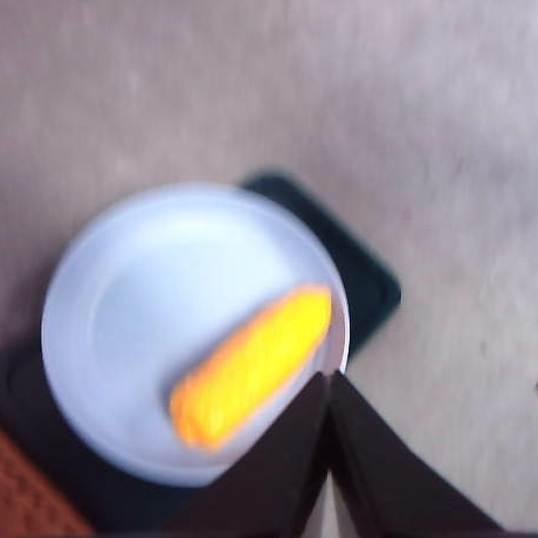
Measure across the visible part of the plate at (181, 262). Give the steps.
True span ≈ 20.9 cm
Edge pixels: (69, 422), (301, 223)
Span in pixels = √((301 − 69)² + (422 − 223)²) = 306 px
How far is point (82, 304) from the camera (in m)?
0.37
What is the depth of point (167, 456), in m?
0.34
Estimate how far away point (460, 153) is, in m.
0.55
